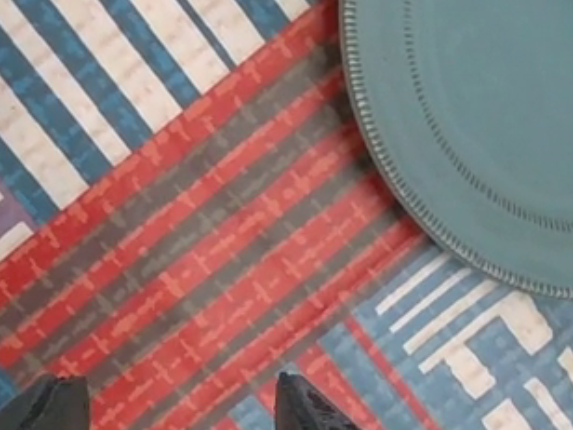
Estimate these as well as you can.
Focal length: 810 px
measured distance point [553, 69] to point [389, 147] (mm): 80
point [540, 237] range from camera (mm): 337
camera range to point [332, 267] (mm): 331
